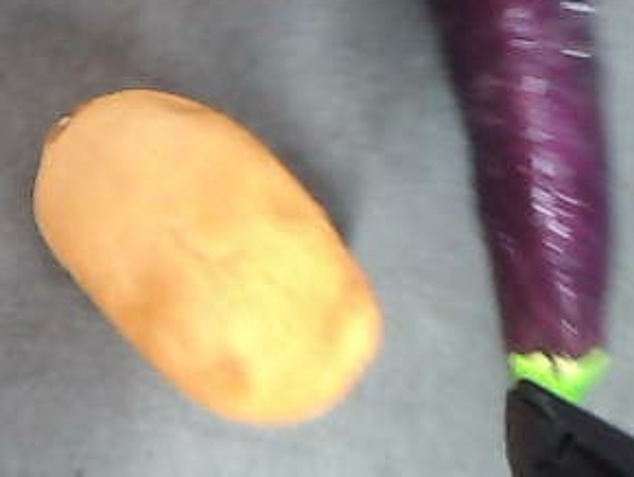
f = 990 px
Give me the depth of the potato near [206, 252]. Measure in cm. 21.7 centimeters.
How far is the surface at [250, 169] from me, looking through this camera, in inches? 8.9 inches.
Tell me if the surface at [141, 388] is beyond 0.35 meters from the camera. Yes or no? No.
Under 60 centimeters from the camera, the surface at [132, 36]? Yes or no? Yes.
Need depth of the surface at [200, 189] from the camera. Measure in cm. 21.8 centimeters.
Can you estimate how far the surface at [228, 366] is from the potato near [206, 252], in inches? 1.1 inches.
